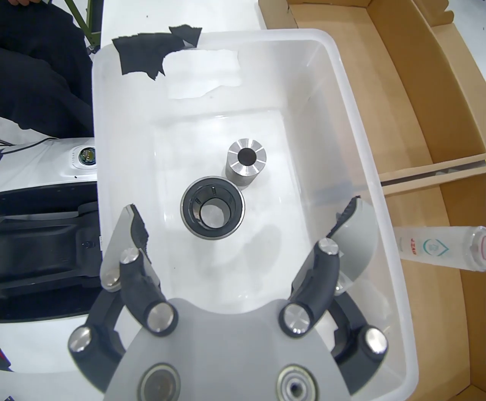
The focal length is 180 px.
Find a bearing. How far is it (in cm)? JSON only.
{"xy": [189, 213], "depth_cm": 14.3}
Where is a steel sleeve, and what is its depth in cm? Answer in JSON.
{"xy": [237, 166], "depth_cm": 17.1}
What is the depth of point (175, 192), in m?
0.210
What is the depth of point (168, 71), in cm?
15.5
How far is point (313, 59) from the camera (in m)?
0.161
